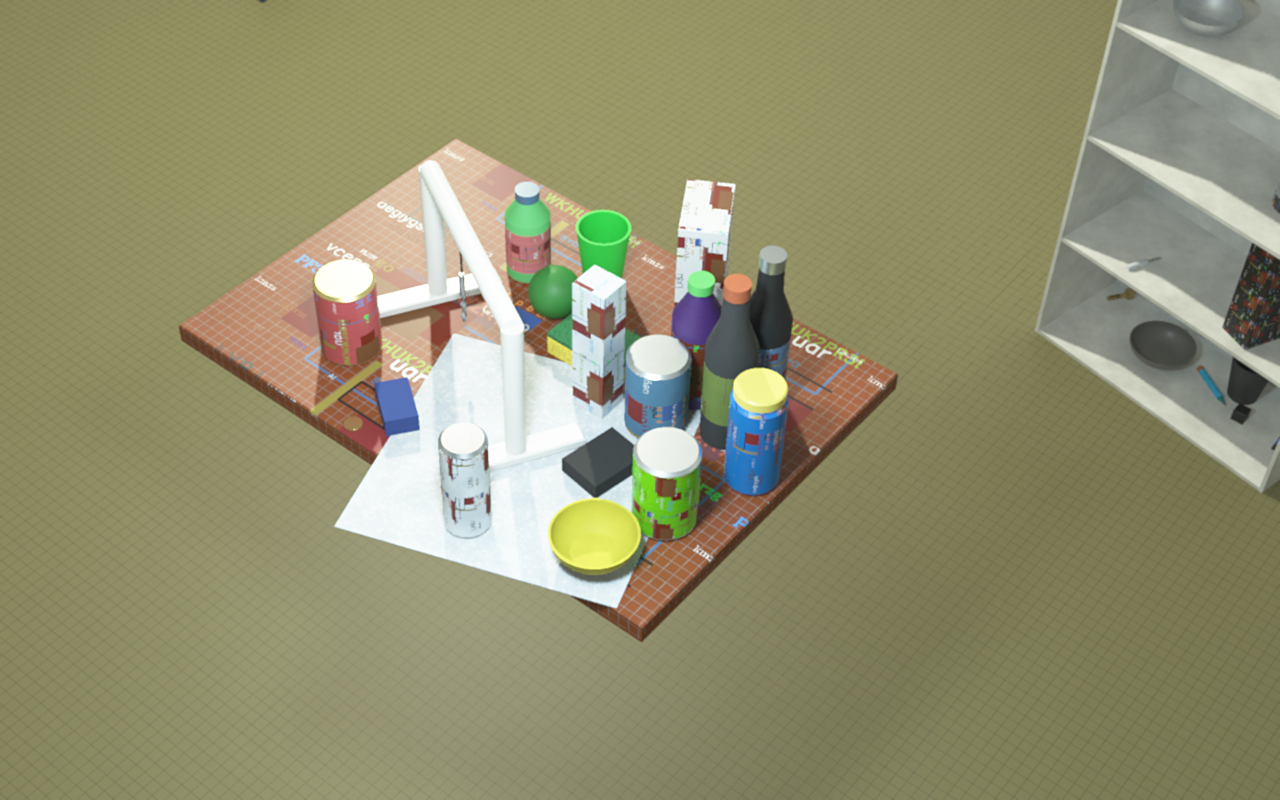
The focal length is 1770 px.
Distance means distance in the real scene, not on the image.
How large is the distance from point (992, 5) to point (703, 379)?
103.22 inches

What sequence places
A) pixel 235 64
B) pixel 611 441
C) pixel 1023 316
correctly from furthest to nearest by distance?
pixel 235 64
pixel 1023 316
pixel 611 441

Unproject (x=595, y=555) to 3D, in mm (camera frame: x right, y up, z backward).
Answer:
(-48, -169, -1923)

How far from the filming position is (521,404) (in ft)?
6.428

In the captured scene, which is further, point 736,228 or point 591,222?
point 736,228

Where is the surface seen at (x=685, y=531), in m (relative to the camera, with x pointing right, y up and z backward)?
(0.050, -0.145, -1.943)

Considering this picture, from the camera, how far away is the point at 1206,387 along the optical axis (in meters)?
3.379

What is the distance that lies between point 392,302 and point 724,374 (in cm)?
47.1

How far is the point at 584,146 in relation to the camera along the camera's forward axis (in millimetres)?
3874

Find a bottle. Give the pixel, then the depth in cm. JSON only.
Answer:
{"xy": [726, 359], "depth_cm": 194.8}

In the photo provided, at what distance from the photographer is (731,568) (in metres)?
3.042

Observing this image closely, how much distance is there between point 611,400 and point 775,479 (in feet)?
0.725

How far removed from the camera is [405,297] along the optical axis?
219.8 centimetres

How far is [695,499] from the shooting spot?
1.921 meters

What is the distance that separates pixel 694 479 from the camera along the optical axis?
1.892 m

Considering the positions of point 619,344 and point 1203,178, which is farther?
point 1203,178

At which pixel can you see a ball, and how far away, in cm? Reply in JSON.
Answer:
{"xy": [552, 291], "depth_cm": 215.0}

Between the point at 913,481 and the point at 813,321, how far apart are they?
449 mm

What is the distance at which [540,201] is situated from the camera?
2.188 m
